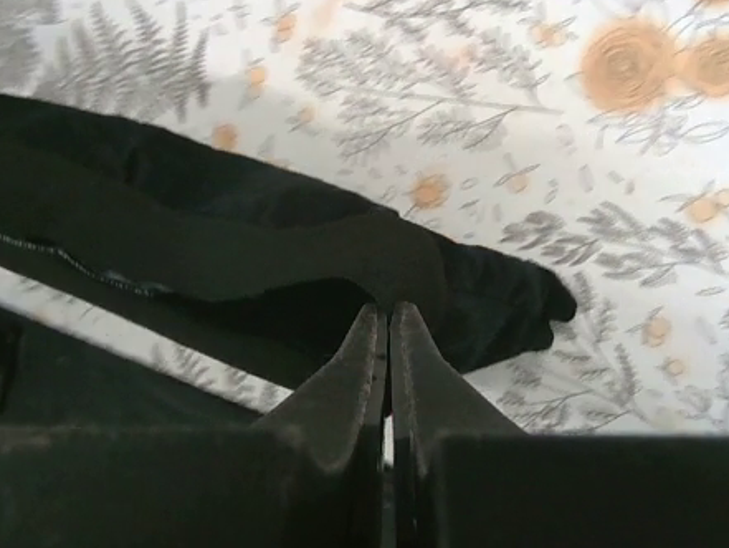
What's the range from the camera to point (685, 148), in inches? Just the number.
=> 11.7
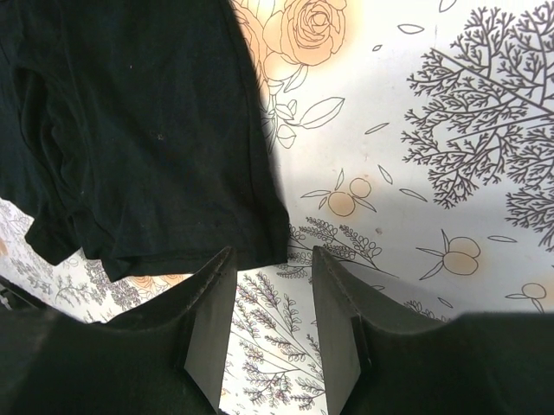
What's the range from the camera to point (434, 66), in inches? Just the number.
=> 4.1
